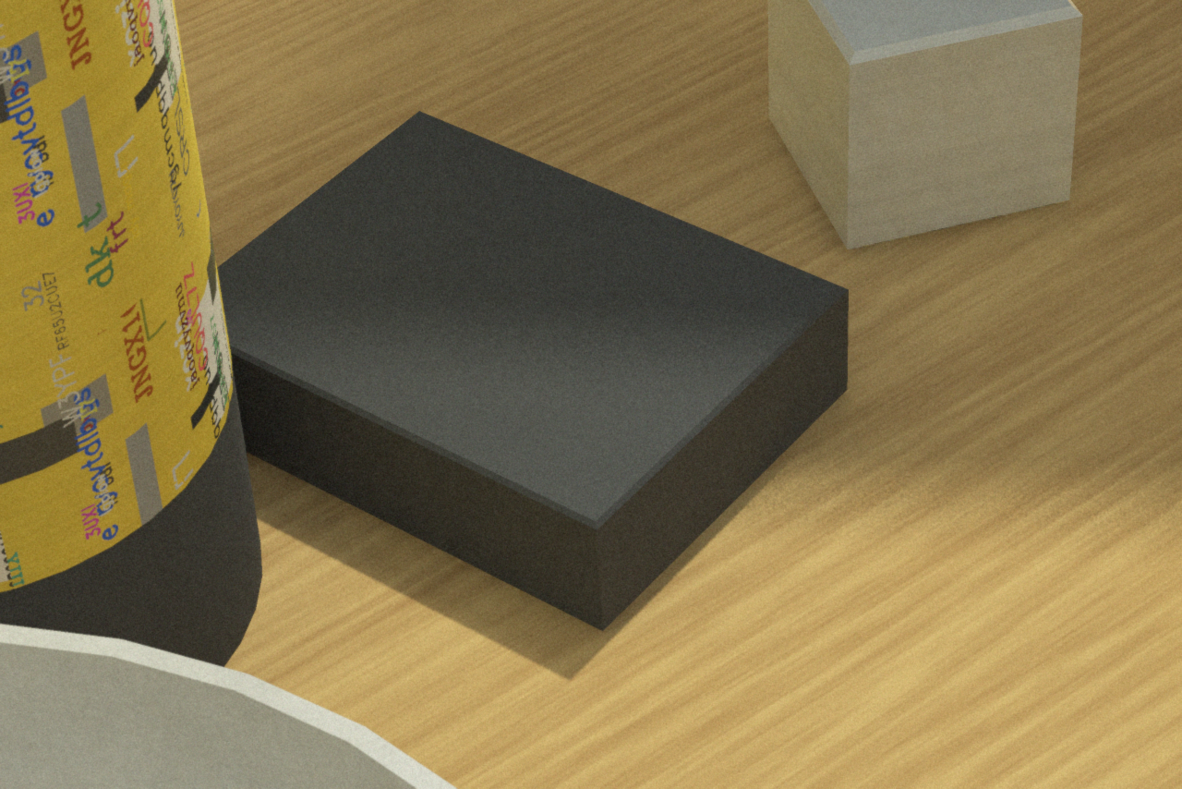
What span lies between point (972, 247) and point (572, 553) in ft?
0.384

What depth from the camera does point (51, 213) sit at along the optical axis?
1.317ft

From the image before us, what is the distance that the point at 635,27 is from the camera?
23.85 inches

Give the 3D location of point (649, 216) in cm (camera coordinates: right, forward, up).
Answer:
(1.0, 52.0, 3.0)

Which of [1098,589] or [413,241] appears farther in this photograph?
[413,241]

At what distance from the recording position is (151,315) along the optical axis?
1.401 feet

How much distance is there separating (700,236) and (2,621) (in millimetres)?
142

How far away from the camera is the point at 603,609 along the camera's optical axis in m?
0.475

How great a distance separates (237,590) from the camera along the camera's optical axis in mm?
476

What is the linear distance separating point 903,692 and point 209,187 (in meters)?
0.181

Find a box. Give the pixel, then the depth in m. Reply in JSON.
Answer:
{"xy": [523, 362], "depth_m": 0.493}

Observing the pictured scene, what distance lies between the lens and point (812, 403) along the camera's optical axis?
509mm

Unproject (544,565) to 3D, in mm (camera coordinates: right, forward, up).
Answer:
(-7, 477, -27)

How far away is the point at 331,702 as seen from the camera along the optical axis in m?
0.470

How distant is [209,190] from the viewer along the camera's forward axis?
571mm

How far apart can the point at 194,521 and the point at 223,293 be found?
2.59 inches

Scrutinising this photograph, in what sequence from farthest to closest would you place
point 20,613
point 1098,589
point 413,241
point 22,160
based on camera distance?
1. point 413,241
2. point 1098,589
3. point 20,613
4. point 22,160

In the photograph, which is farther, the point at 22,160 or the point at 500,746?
the point at 500,746
